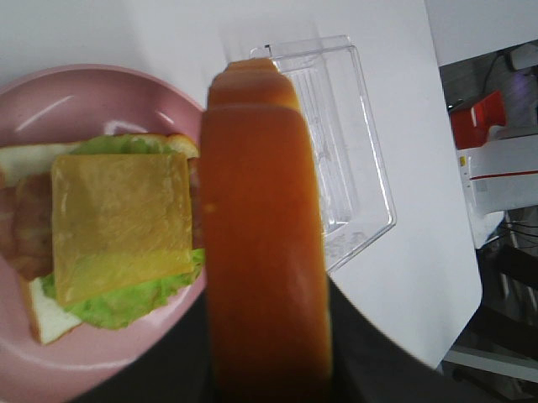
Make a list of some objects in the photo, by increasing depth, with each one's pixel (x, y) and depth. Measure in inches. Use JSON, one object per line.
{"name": "bread slice", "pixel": [267, 280], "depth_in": 2.5}
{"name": "brown meat slice", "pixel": [32, 227], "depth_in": 8.6}
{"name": "bread slice", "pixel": [17, 162], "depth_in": 8.9}
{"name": "bread slice", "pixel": [49, 321], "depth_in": 9.1}
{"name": "yellow cheese slice", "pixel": [119, 221], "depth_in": 9.9}
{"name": "green lettuce leaf", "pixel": [116, 309], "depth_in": 10.0}
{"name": "pink plate", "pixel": [78, 102], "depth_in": 10.4}
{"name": "brown meat slice", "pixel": [192, 163], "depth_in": 11.4}
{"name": "clear plastic container", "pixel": [357, 208], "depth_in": 18.5}

